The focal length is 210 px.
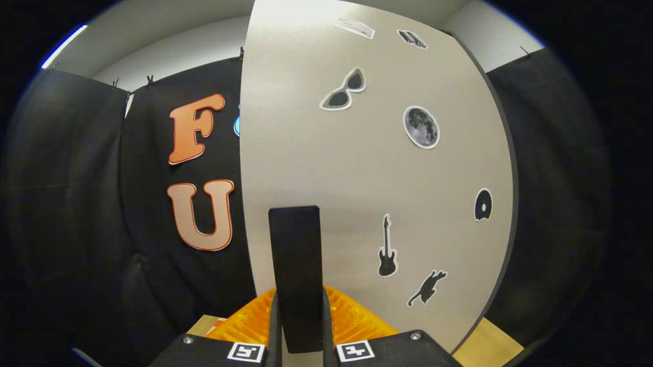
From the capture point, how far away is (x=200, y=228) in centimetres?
64.3

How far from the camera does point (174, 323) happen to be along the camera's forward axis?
0.550 m

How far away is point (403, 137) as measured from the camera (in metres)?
0.186

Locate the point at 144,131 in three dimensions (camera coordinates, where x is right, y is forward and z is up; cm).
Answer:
(-80.8, 66.5, 30.3)

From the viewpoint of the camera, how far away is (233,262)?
2.097 ft

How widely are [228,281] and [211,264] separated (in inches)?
3.84

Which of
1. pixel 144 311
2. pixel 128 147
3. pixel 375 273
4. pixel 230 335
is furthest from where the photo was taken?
pixel 128 147

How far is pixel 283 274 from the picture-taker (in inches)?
4.82

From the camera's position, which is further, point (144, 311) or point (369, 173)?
point (144, 311)

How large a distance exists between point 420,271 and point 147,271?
98.2 cm

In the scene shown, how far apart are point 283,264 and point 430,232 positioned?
14.8 cm

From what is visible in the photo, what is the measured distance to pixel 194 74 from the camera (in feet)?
2.373

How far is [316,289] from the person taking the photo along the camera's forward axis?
0.407ft

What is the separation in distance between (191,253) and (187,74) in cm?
94.8

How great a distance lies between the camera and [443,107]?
197mm

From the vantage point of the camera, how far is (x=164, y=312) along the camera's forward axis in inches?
21.29

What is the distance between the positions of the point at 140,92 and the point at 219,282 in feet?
3.870

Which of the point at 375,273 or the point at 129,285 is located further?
the point at 129,285

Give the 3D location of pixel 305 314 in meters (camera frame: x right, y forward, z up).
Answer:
(-0.011, 0.119, -0.103)

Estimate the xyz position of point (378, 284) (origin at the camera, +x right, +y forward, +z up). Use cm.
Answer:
(5.3, 17.6, -10.8)

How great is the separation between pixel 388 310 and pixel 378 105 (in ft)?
0.768

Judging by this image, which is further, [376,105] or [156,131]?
[156,131]

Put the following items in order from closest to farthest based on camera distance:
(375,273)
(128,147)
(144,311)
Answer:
(375,273), (144,311), (128,147)
